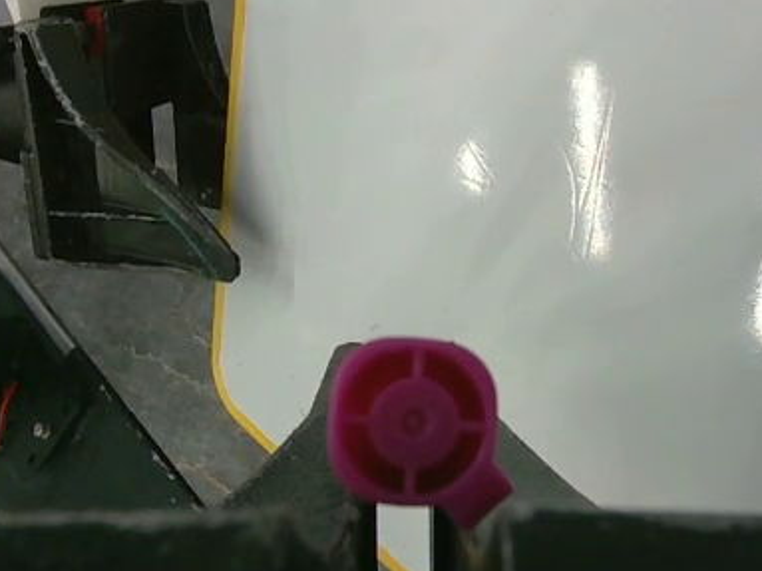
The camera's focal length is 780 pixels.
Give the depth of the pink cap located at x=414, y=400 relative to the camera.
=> 7 centimeters
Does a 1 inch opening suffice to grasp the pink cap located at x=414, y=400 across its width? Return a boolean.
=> True
